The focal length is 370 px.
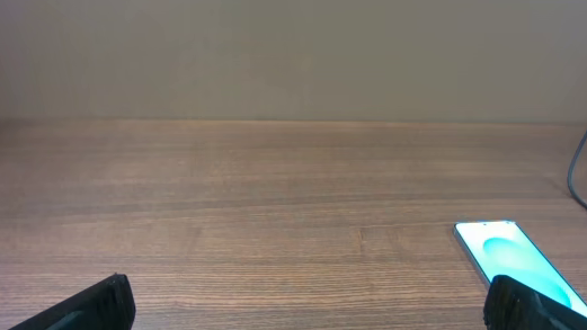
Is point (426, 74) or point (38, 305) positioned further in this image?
point (426, 74)

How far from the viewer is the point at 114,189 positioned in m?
0.454

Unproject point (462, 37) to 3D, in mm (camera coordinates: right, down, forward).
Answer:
(272, -205, 569)

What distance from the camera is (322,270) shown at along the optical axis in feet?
1.099

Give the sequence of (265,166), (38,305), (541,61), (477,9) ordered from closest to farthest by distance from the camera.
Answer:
(38,305)
(265,166)
(477,9)
(541,61)

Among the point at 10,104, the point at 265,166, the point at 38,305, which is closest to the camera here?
the point at 38,305

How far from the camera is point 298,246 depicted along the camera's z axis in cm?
36.4

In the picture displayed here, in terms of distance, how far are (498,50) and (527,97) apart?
0.367ft

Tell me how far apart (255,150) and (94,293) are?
0.462m

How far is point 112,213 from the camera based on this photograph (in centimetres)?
41.3

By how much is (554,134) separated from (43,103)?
2.857ft

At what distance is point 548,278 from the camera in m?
0.312

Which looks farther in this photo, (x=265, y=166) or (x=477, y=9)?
(x=477, y=9)

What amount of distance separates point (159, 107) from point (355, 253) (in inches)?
17.49

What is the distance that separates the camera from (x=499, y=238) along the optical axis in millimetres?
360

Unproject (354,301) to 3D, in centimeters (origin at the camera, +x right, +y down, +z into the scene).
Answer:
(5.1, 11.4, 30.4)

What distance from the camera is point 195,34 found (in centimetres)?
57.4

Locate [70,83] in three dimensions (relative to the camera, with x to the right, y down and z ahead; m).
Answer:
(-0.366, -0.134, 0.617)

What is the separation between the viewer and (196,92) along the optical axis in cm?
62.1

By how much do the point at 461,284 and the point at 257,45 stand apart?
0.447m

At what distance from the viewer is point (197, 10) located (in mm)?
557

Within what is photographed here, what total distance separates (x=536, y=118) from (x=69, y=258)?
0.735m

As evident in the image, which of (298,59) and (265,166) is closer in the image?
(265,166)
